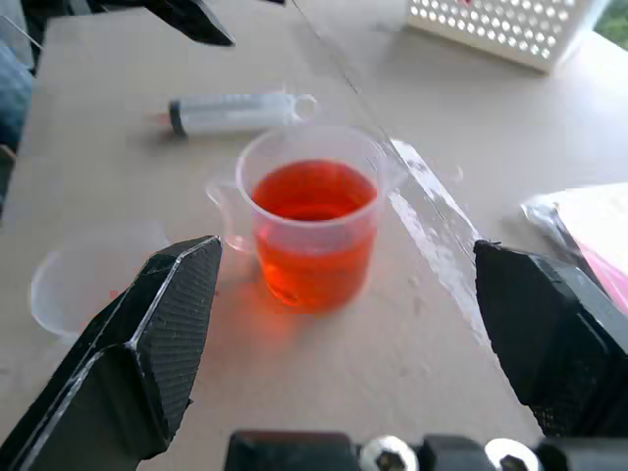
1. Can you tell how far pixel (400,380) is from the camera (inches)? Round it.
9
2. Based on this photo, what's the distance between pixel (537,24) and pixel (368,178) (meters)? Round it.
0.36
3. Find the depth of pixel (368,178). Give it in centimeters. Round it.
24
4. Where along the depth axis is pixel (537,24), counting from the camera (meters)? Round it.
0.43
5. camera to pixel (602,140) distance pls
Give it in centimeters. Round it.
36
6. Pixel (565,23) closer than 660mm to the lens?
yes
